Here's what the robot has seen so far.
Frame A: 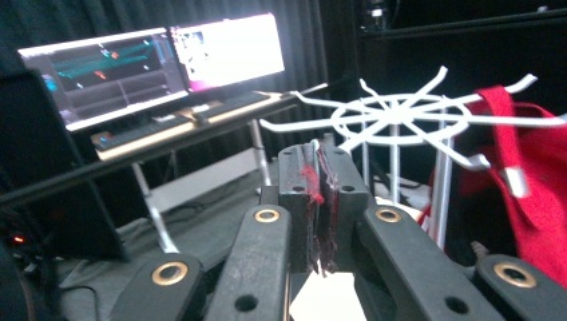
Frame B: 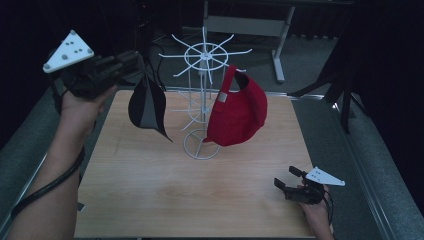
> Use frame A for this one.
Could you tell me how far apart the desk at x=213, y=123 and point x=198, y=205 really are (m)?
Looks like 1.18 metres.
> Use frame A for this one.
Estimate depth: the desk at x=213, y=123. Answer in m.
I'd estimate 1.16 metres.
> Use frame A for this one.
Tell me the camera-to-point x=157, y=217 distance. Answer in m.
1.63 metres or so.
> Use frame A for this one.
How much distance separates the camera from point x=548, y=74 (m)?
Depth: 1.03 metres.
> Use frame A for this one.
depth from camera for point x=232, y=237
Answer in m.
Roughly 1.76 metres from the viewpoint.
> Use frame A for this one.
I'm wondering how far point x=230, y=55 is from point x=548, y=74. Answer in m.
About 1.44 metres.
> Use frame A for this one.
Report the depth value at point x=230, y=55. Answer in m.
Close to 1.67 metres.
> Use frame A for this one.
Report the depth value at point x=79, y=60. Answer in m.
Around 1.27 metres.
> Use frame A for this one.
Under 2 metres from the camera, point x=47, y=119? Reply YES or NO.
YES
